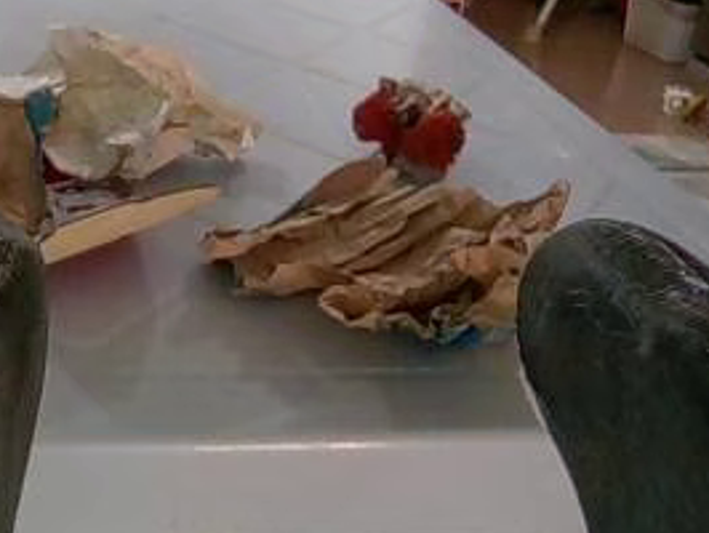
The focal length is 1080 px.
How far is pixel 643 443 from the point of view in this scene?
82 mm

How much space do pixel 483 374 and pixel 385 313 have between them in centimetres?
3.7

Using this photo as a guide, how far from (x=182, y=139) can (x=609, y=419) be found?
40.4 centimetres

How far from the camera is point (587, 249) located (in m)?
0.099

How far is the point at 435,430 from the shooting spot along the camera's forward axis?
33.1 cm

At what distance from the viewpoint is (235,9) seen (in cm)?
80.7

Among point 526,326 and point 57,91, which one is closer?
point 526,326

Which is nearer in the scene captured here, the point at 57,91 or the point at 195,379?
the point at 195,379

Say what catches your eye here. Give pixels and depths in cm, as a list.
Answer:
- brown wad (395,254): 41.3 cm

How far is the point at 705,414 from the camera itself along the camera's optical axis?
0.075 metres

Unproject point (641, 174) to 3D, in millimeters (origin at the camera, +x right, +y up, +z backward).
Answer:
(138, 46, -554)

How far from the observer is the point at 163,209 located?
1.287ft

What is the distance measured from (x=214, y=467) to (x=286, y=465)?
2.1 centimetres

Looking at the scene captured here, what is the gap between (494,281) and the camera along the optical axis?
1.211ft

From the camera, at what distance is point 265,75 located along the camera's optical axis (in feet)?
2.139

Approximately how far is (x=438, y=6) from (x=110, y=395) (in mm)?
605

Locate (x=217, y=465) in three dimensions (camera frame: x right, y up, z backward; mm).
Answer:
(-40, -57, -314)

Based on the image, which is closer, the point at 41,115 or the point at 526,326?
the point at 526,326
